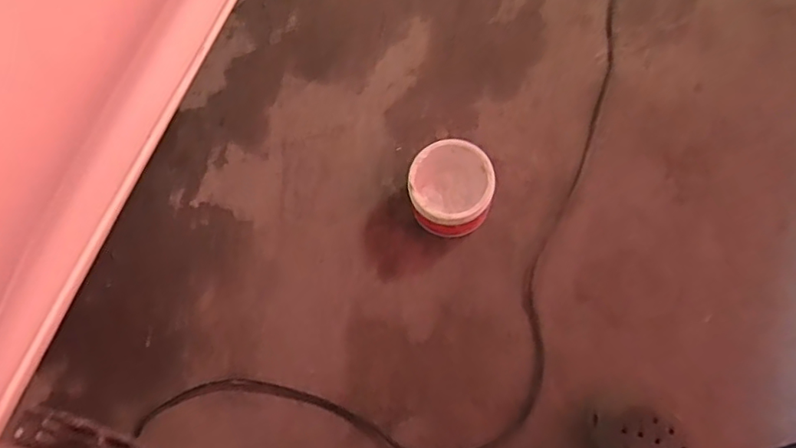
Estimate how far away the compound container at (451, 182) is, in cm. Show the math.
Edges: (451, 138), (451, 238)
Physical size ≈ 13.0 cm
Apparent size = 238 - 138 = 100 px
Focal length ≈ 570 px
Distance from the camera = focal length × physical size / apparent size = 570 × 13.0 / 100 = 74.1 cm
